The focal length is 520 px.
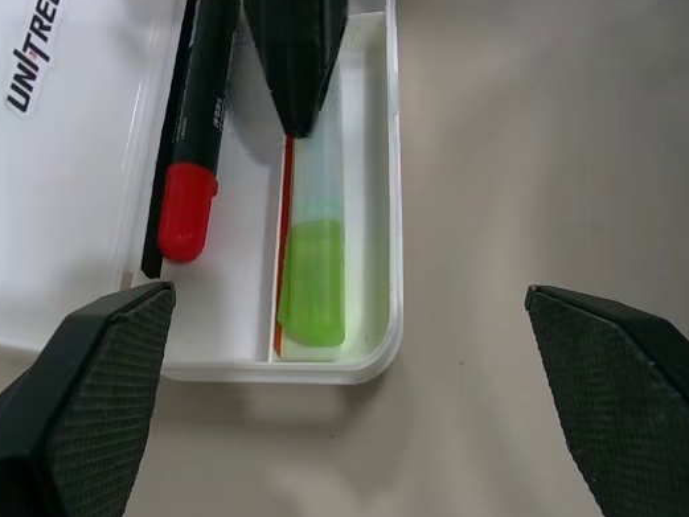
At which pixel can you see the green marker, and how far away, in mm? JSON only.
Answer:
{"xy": [316, 263], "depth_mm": 150}

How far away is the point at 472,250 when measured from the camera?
171mm

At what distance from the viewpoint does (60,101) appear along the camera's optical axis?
0.147 metres

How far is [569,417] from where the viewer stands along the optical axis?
89mm

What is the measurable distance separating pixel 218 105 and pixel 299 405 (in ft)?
0.327

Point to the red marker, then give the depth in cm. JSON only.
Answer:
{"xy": [197, 115], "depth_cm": 16.3}

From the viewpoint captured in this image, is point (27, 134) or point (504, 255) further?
point (504, 255)

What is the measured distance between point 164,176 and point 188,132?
0.016 m

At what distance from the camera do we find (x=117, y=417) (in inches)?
2.84

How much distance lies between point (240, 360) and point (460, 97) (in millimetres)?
124

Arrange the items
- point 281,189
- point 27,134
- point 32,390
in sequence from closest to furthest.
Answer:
point 32,390, point 27,134, point 281,189

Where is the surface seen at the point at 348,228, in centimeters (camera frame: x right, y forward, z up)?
(0.1, 17.2, 1.0)

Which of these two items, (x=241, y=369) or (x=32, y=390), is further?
(x=241, y=369)

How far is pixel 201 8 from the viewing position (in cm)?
18.1

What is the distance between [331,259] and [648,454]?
0.316 feet

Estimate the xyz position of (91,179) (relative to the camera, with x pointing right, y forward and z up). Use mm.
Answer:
(-76, 152, 24)

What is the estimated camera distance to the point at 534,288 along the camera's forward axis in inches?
4.05

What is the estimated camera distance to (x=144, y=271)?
15.3 centimetres

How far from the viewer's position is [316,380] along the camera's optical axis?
0.485 ft
